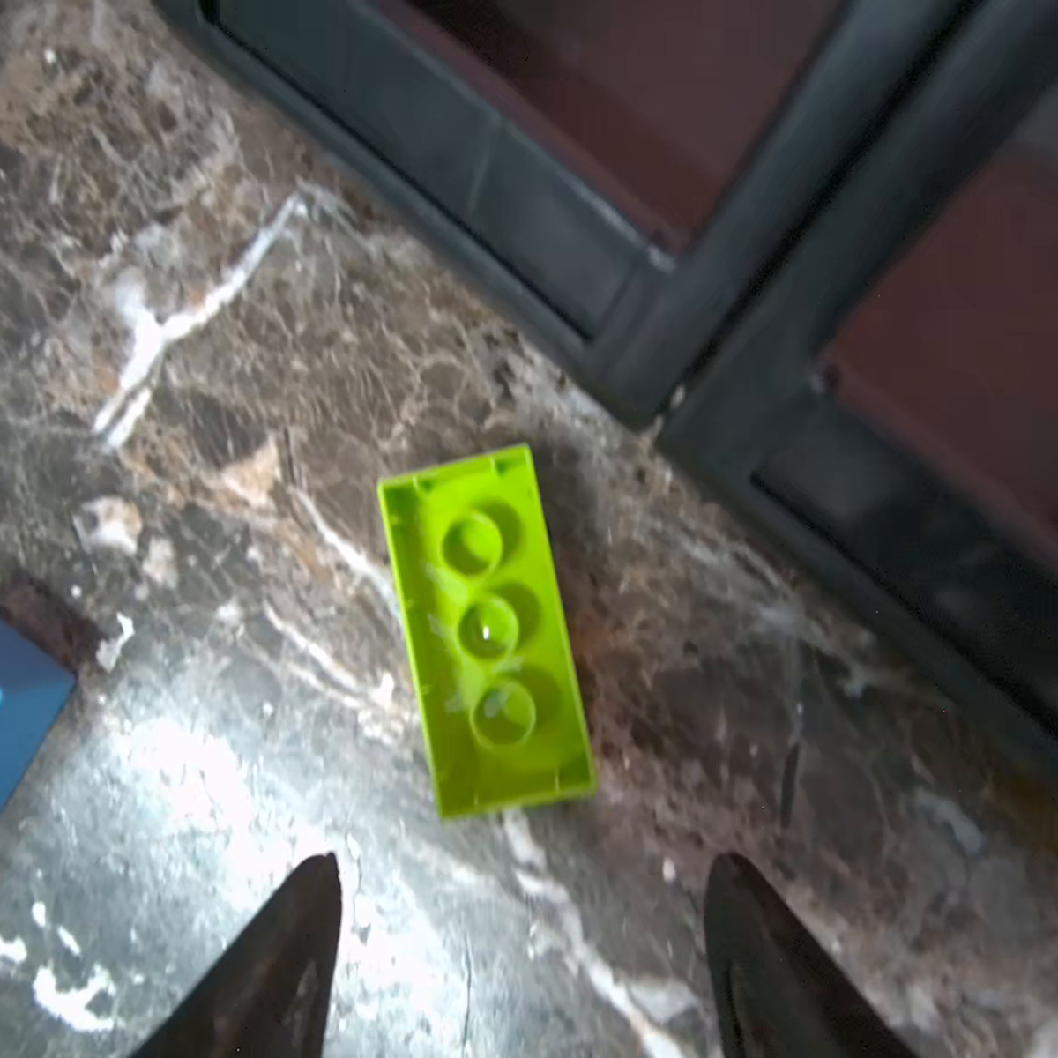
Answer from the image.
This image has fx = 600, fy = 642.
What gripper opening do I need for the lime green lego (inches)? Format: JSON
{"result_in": 1.3}

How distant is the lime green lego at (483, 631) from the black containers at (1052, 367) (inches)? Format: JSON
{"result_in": 4.9}

